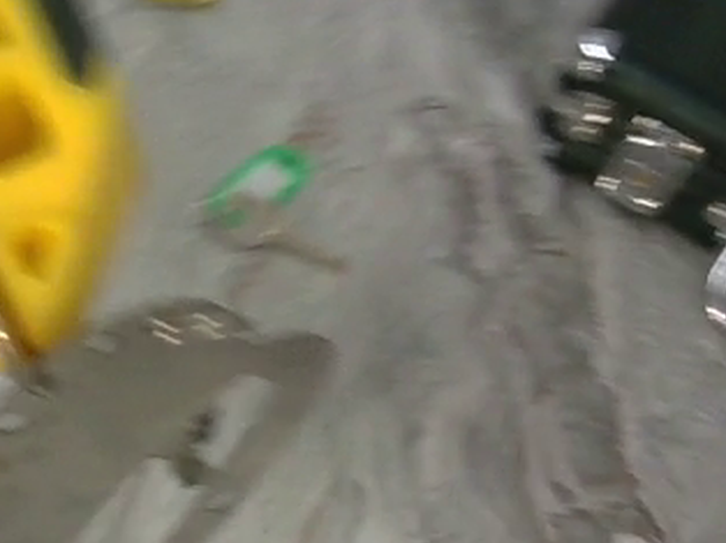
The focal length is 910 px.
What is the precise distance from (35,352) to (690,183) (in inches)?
12.50

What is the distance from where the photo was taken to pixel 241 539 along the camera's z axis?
27.2 centimetres

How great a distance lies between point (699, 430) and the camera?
33.9 centimetres

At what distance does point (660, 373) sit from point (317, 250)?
0.141 m

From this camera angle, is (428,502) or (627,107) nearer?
(428,502)

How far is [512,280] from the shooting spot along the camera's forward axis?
364mm

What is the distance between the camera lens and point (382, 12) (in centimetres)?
45.5

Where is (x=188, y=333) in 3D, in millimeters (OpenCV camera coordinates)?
(-26, 9, 132)

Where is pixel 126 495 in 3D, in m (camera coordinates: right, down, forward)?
(-0.073, 0.069, 0.273)

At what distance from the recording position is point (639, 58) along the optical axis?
1.201ft

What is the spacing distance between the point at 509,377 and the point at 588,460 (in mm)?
41

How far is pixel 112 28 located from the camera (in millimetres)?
403

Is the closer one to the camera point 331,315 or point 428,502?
point 428,502

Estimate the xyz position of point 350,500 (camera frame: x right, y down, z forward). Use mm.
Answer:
(-4, 74, 289)

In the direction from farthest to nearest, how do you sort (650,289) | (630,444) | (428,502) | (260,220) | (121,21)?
(121,21) → (650,289) → (260,220) → (630,444) → (428,502)

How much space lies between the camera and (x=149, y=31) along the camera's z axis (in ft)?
1.339

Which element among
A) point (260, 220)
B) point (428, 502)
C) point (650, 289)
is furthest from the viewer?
point (650, 289)

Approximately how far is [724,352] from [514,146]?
128 millimetres

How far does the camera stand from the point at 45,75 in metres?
0.110

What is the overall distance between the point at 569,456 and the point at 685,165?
0.431 ft

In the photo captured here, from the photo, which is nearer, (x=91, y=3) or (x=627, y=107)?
(x=627, y=107)

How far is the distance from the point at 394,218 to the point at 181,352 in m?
0.244

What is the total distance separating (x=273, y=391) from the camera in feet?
1.010
